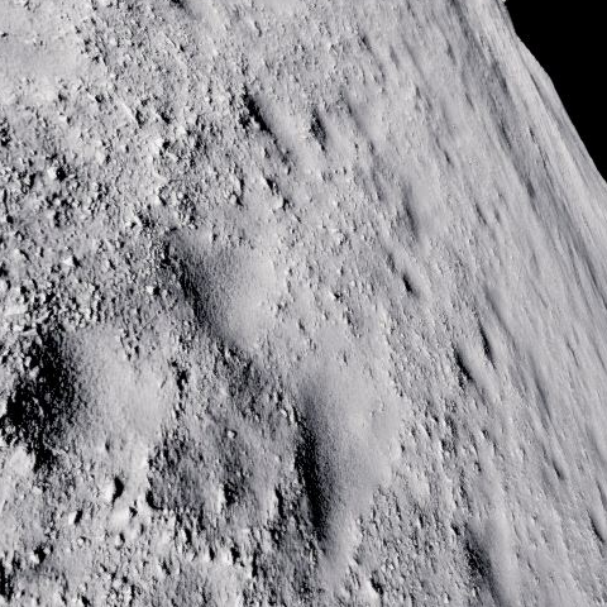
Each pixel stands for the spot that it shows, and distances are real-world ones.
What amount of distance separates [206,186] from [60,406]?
2.00 m

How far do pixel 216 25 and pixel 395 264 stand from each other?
345 cm

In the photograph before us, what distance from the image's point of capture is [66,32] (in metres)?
2.96

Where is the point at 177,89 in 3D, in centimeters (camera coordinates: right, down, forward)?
(-114, -195, 353)

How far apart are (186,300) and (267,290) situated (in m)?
0.77

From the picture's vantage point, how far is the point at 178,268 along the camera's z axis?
3007 mm

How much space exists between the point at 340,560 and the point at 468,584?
5.90 feet

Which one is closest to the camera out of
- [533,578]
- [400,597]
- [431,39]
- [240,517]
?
[240,517]

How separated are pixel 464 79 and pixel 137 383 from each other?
12.5m

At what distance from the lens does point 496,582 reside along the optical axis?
4409 millimetres

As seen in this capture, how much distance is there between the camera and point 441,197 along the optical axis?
23.1ft

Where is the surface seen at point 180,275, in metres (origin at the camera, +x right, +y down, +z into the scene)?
(-0.90, -0.22, 3.00)

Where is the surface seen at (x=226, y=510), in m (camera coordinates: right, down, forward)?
(-0.47, 1.27, 2.67)

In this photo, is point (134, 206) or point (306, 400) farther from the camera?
point (306, 400)

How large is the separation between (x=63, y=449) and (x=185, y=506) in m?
0.76

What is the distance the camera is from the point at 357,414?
3.79 metres

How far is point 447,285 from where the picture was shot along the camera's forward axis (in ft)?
19.8

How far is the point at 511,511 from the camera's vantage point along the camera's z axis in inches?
201

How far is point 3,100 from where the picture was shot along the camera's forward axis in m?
2.52

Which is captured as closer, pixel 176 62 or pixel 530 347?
pixel 176 62

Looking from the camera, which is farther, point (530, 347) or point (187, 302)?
point (530, 347)

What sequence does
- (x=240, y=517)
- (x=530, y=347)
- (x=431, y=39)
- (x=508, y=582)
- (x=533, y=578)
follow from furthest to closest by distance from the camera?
1. (x=431, y=39)
2. (x=530, y=347)
3. (x=533, y=578)
4. (x=508, y=582)
5. (x=240, y=517)

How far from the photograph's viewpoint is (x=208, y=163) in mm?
3506
